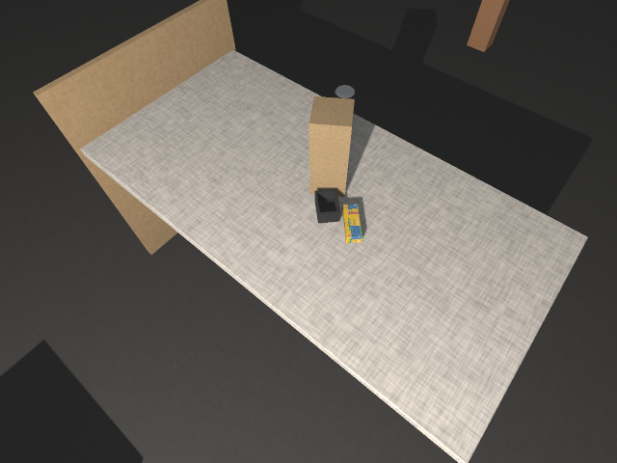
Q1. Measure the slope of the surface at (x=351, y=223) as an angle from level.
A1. around 0 degrees

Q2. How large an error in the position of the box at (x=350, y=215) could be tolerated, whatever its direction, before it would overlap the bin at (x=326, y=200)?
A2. around 0.9 centimetres

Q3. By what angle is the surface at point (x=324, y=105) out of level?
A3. around 0 degrees

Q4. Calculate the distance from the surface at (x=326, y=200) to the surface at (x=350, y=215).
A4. around 8.8 centimetres

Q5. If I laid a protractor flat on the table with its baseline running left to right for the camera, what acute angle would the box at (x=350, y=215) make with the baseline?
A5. around 88 degrees

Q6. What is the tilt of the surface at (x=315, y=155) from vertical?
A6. around 0 degrees

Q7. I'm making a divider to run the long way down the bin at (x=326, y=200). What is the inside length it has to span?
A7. around 6.3 centimetres

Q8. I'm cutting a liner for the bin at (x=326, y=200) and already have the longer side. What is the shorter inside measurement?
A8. around 4.5 centimetres

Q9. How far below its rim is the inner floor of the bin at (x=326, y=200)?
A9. around 3.4 centimetres

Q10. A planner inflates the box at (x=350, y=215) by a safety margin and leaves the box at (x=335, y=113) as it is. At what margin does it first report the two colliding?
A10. around 4.3 centimetres

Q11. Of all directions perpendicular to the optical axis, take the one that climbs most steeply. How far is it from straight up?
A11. around 57 degrees

